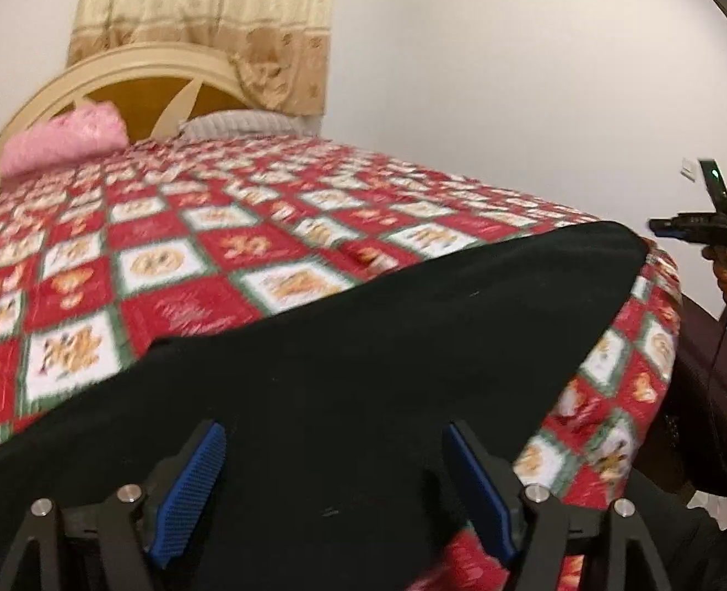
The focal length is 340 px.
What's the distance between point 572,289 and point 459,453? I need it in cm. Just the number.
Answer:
25.2
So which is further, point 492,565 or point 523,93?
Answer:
point 523,93
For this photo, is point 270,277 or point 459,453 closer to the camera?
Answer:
point 459,453
